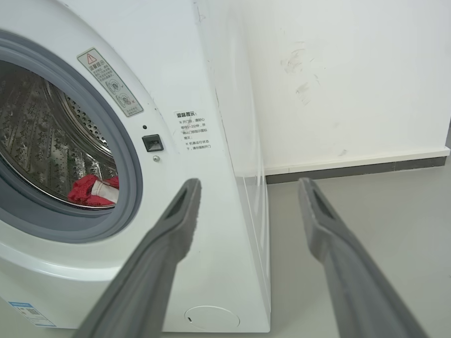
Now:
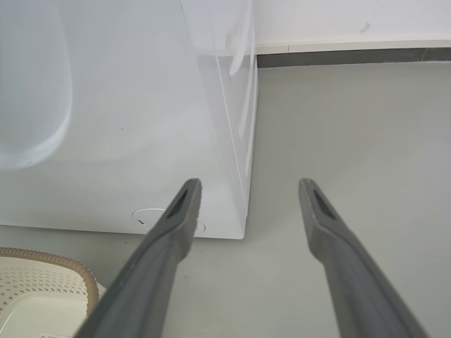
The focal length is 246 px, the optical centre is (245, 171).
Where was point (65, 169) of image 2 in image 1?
hidden
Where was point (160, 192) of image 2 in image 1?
[210, 291]
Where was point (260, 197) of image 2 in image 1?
[279, 294]
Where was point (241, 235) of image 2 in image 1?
[267, 329]
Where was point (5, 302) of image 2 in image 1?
out of view
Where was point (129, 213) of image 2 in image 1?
[181, 311]
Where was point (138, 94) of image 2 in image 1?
[211, 232]
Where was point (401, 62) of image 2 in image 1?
[378, 173]
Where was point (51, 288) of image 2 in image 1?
out of view
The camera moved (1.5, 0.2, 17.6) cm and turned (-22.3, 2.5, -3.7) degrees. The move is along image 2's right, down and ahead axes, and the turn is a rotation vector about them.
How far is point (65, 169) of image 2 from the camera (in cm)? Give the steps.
Match in image 1: hidden, so can't triangulate
Estimated depth ≈ 28.4 cm
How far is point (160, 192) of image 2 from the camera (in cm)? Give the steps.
Match in image 1: (210, 291)
Lens distortion: small
Without the rotation = (210, 291) rotated by (22.3, -2.5, 3.7) degrees = (199, 185)
Disparity in x = 199 − 160 = 39 px
Pixels from centre = 199 − 245 = -46 px
Depth = (focal length × move right − pixels from centre × move ahead) / disparity = (246 × 1.5 − (-46) × 17.6) / 39 = (369 − (-809.6)) / 39 = 1178.6 / 39 = 30.2 cm
